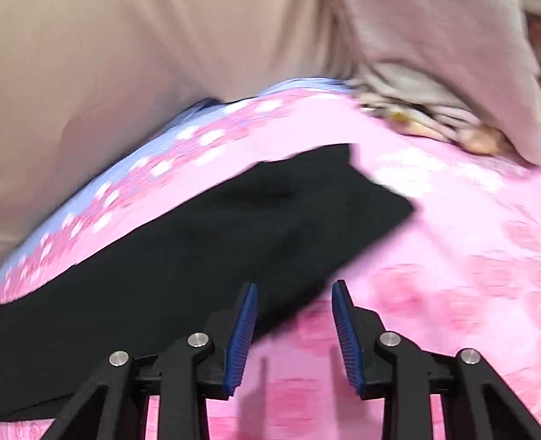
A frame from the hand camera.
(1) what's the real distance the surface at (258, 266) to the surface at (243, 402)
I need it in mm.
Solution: Approximately 93 millimeters.
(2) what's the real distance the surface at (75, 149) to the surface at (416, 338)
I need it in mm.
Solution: Approximately 573 millimeters.
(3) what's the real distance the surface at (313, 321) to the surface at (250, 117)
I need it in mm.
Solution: Approximately 344 millimeters.
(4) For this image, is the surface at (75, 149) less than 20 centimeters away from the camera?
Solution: No.
